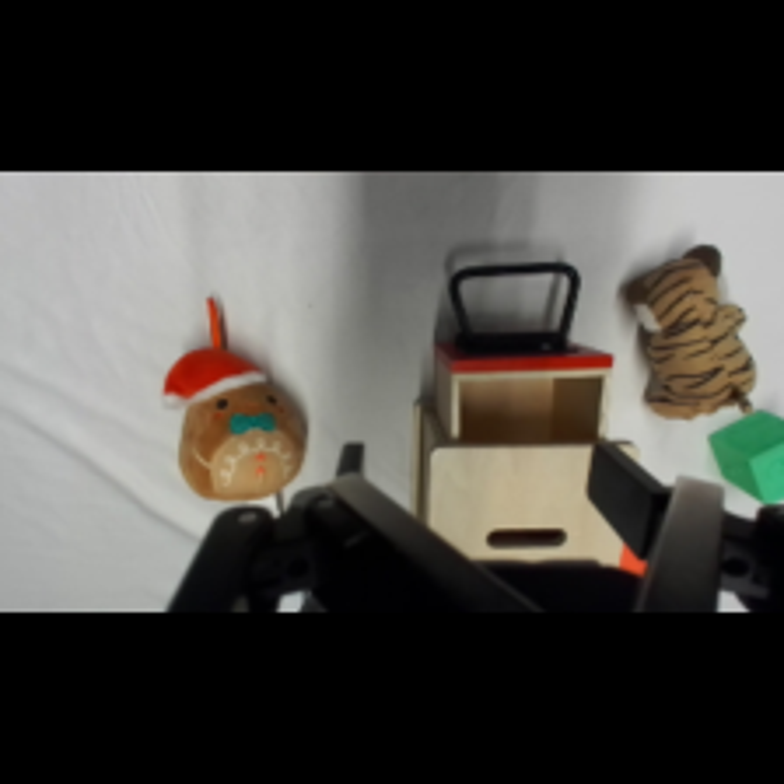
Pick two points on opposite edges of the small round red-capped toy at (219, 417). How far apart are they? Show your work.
True size: about 13.0 cm
Opposite edges: (178, 364), (277, 491)
Apparent size = sqrt((277 - 178)^2 + (491 - 364)^2) = 161 px
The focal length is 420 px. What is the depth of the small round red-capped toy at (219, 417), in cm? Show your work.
Depth = focal length * true size / apparent size = 420 * 13.0 / 161 = 33.9 cm
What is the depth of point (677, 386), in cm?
36.6
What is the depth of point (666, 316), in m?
0.348
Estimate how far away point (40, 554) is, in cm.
44.3
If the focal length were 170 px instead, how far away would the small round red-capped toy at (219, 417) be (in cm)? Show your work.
Depth = focal length * true size / apparent size = 170 * 13.0 / 161 = 13.7 cm
